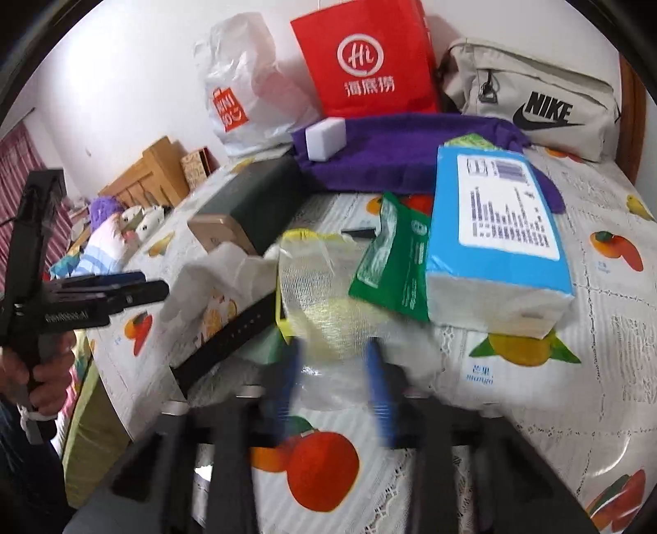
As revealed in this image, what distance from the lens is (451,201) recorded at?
0.146m

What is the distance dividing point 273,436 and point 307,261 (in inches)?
4.34

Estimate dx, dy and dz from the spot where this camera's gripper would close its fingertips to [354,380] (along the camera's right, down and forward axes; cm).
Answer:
(1.2, 2.6, 1.9)

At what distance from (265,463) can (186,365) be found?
9.9 centimetres

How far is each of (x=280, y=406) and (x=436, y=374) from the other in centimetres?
10.3

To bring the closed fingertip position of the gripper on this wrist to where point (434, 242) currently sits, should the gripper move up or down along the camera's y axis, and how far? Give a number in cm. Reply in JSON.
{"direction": "up", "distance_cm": 5.7}

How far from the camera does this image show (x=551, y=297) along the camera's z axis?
0.311 ft

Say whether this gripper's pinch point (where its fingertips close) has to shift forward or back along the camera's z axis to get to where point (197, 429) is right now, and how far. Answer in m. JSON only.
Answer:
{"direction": "back", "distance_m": 0.067}

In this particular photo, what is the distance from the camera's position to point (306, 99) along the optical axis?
1.412ft

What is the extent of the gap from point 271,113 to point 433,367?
1.643 feet

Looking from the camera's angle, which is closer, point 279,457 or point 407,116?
point 279,457

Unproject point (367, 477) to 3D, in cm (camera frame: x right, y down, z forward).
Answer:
(1.9, 11.0, 10.9)

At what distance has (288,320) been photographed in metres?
0.137

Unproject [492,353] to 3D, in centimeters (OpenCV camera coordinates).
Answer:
(10.0, 4.6, 13.2)

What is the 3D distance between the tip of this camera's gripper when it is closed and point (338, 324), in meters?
0.015

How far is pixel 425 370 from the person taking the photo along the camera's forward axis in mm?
139

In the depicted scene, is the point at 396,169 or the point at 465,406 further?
the point at 396,169

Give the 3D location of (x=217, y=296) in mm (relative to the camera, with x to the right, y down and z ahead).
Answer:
(-96, 14, 193)

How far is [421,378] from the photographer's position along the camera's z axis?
5.34 inches

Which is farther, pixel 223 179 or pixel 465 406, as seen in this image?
pixel 223 179

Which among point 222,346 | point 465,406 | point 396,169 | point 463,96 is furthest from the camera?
point 463,96

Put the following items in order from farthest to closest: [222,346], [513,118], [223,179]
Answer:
[223,179] → [513,118] → [222,346]

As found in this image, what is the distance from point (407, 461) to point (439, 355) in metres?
0.068

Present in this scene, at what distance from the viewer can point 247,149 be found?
1.647 feet

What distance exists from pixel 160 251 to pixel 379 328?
1.242ft

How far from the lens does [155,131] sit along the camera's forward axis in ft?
2.450

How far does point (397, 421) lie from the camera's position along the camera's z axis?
0.223 ft
